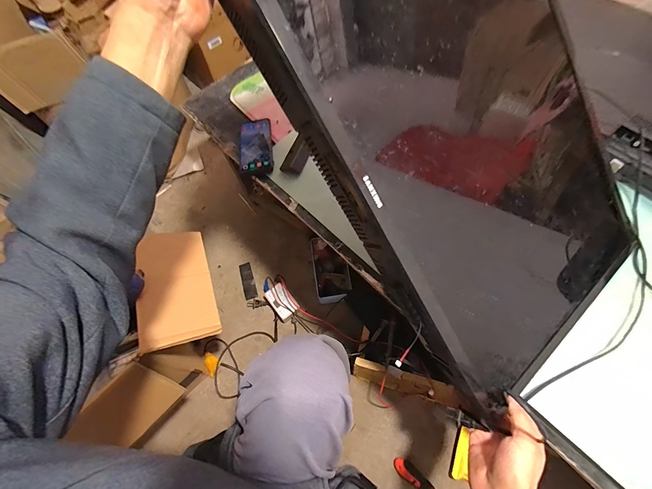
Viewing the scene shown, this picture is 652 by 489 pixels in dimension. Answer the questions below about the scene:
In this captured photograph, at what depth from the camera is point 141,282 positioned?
1.754 ft

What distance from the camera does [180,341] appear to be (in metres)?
0.518

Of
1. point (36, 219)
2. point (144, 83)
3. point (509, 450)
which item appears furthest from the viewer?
point (509, 450)

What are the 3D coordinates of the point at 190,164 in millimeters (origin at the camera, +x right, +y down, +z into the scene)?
(-495, -293, 1069)

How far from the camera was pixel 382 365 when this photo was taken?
61.3 centimetres

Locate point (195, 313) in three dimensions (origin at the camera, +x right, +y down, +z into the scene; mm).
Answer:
(-252, 133, 565)

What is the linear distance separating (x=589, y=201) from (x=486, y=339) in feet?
0.905

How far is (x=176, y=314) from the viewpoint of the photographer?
1.798 feet

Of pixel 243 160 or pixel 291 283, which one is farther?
pixel 291 283

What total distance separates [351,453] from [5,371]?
66.3 centimetres

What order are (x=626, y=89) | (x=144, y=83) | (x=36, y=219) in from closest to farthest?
(x=36, y=219) < (x=144, y=83) < (x=626, y=89)

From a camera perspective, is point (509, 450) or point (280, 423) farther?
point (509, 450)

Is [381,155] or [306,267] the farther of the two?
[306,267]

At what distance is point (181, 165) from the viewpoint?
105.8 cm

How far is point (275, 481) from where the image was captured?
30.2cm

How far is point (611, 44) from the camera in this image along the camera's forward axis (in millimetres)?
648

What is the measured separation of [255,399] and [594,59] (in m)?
0.889

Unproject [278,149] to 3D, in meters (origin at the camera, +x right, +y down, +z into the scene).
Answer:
(-0.109, -0.219, 0.675)

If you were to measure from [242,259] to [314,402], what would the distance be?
0.664 meters

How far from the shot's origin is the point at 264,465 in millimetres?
297

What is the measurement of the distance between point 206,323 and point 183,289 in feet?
0.268

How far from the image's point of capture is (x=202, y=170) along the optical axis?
1.063 meters

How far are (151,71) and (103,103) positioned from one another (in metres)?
0.052
